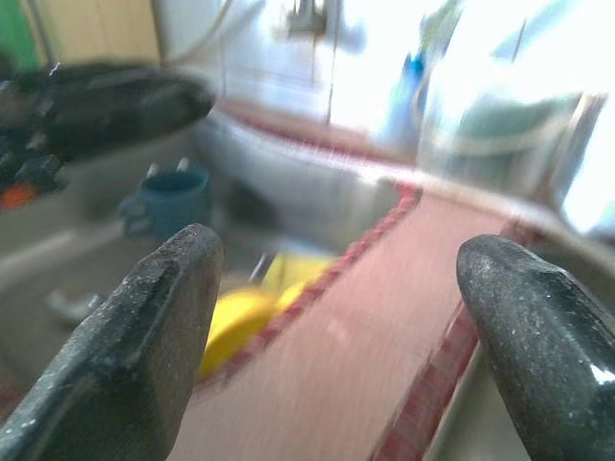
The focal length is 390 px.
Query: Work out whether pixel <283, 430> or pixel <500, 39> is the more distant one. Reply in plain English.
Result: Pixel <500, 39>.
Query: Quick sanity check: pixel <336, 416> more than 68 millimetres out from the camera? True or false?
Result: True
Query: I want to know how far pixel <514, 358> is from the camera. Use mm. Reply in plain English.
Result: It's 74 millimetres away.
Query: Would pixel <431, 322> be more than 420 millimetres from the camera in this shot? True or false?
Result: False
